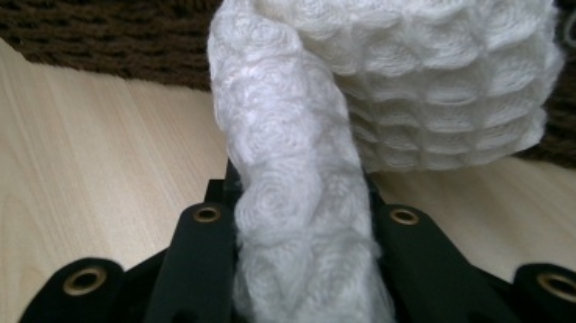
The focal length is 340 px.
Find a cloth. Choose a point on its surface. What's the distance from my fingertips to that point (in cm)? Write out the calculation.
Where the fingertips would meet: pixel (279, 155), depth ≈ 11.2 cm
Cloth: pixel (391, 66), depth ≈ 7.5 cm
Ahead = object depth - fingertip depth = 7.5 - 11.2 = -3.7 cm
Right of the fingertips ≈ 2.2 cm
Down from the fingertips ≈ -2.2 cm
Distance = sqrt(ahead^2 + right^2 + down^2) = sqrt((-3.7)^2 + 2.2^2 + (-2.2)^2) = 4.8 cm
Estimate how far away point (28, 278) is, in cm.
15.2
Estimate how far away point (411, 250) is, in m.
0.063
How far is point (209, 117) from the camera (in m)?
0.180
